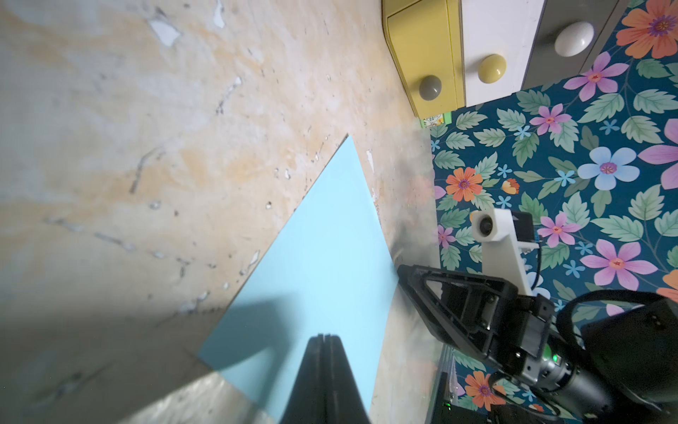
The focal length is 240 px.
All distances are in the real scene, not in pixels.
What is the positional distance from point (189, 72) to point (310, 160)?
0.207 feet

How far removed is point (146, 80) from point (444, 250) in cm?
75.3

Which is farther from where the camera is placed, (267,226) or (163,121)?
(267,226)

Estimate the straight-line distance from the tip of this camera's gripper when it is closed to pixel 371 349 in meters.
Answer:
0.094

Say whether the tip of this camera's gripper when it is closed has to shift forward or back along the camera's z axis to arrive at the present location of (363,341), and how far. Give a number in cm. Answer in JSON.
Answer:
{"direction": "forward", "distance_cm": 6.7}

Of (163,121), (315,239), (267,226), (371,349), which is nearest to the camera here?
(163,121)

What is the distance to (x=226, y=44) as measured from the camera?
8.7 cm

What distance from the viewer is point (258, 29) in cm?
10.2

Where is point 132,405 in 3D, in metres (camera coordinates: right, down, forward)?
(-0.047, 0.043, 0.056)

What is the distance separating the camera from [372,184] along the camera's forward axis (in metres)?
0.199

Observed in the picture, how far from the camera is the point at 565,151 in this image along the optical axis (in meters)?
0.564

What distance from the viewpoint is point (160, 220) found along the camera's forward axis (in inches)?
2.55

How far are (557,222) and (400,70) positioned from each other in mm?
559

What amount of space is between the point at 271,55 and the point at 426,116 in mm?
360

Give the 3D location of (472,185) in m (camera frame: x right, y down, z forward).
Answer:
(0.407, -0.073, 0.664)

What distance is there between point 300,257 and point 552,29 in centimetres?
35.6

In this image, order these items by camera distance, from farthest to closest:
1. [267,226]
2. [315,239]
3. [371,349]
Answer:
[371,349] > [315,239] > [267,226]

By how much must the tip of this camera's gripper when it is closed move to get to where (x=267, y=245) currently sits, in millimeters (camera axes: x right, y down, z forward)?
(-25, -38, 0)

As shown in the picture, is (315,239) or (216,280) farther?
(315,239)

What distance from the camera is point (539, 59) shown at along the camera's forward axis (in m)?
0.288

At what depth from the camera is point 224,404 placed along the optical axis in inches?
2.95

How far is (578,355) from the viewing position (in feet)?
0.645

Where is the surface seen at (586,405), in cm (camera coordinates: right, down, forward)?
(20.4, 14.2, 18.6)

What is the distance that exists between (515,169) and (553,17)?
1.501ft

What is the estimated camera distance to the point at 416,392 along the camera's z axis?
0.278 m

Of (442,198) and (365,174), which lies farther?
(442,198)

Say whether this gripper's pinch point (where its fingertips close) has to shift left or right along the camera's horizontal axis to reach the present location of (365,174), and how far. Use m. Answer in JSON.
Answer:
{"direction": "right", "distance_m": 0.029}
